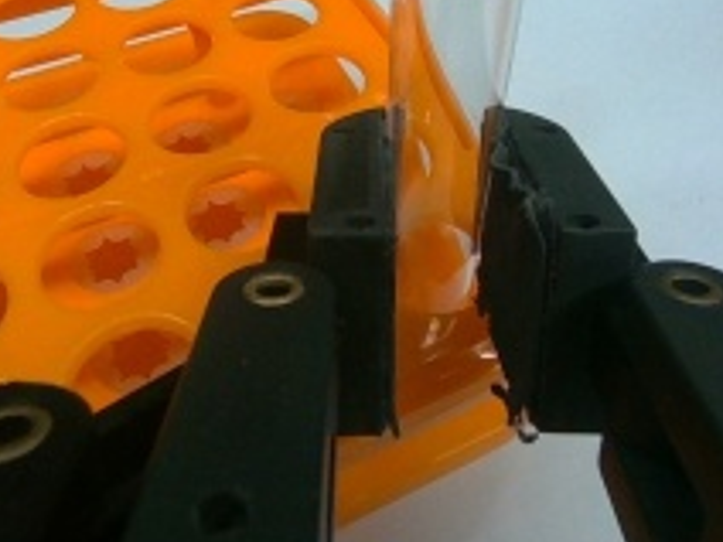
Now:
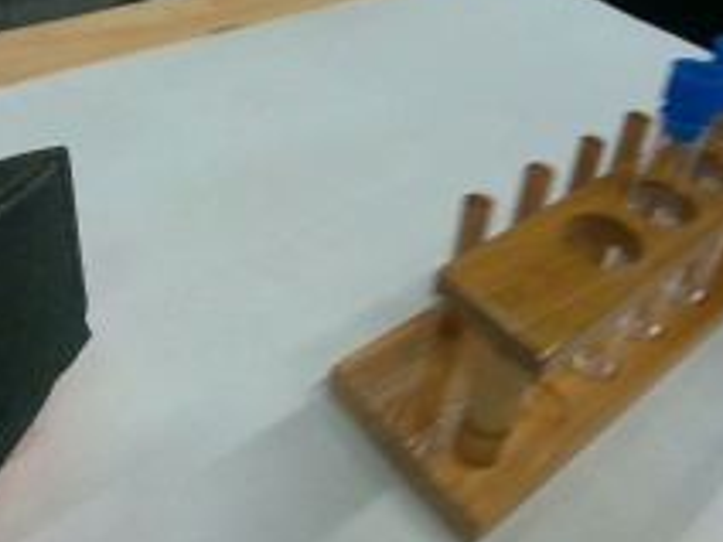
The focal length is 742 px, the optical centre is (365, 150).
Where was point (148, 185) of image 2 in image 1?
[591, 24]
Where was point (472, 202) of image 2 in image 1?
out of view
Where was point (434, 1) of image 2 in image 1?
out of view
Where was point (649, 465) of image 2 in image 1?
out of view
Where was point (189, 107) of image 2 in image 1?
out of view
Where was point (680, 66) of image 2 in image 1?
out of view
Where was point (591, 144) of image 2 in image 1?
out of view
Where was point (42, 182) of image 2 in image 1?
on the gripper
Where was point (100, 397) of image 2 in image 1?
hidden
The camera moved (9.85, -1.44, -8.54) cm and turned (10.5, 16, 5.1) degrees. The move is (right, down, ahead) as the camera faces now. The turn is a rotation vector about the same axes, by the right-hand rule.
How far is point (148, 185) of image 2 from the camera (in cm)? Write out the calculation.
Match in image 1: (591, 24)
Lens distortion: small
Corrected for the turn = (591, 24) rotated by (-10.5, -16, -5.1) degrees = (370, 155)
Parallax in x = 370 - 148 = 222 px
Pixels from centre = 370 - 365 = 5 px
Depth = (focal length × move right - pixels from centre × move ahead) / parallax = (742 × 9.85 - 5 × (-8.54)) / 222 = (7308.7 - (-42.7)) / 222 = 7351.4 / 222 = 33.1 cm
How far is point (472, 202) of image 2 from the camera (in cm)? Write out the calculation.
Match in image 1: out of view, so can't triangulate
Estimated depth ≈ 22.9 cm
